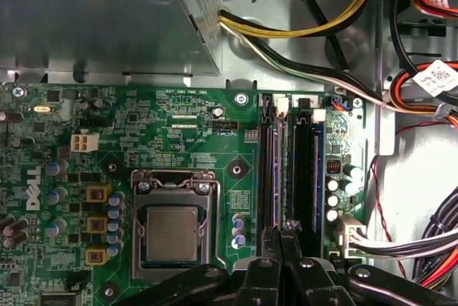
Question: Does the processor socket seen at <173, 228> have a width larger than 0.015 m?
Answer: Yes

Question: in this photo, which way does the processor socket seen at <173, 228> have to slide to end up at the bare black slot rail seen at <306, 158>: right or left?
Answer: Right

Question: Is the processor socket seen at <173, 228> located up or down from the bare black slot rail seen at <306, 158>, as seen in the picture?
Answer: Down

